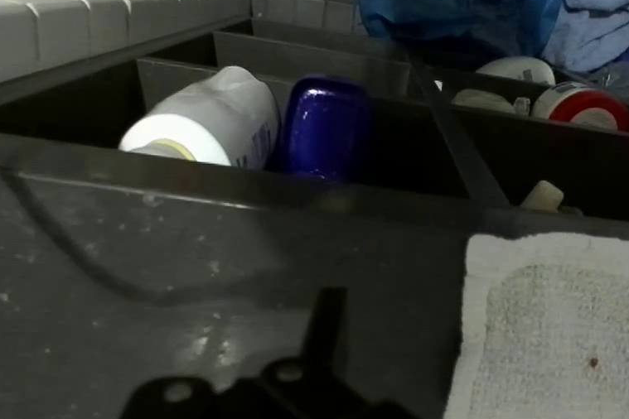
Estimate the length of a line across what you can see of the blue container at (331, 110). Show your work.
Actual size ≈ 7.0 cm
Opposite edges: (285, 117), (367, 140)
Size in the image = √((367 - 285)² + (140 - 117)²) = 85 px
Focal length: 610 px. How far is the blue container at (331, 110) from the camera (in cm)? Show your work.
Depth = focal length × actual size / size in the image = 610 × 7.0 / 85 = 50.2 cm
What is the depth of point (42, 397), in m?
0.251
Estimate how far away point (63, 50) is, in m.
0.409
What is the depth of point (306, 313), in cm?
24.2
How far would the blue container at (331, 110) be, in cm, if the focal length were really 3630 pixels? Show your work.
Depth = focal length × actual size / size in the image = 3630 × 7.0 / 85 = 298.9 cm
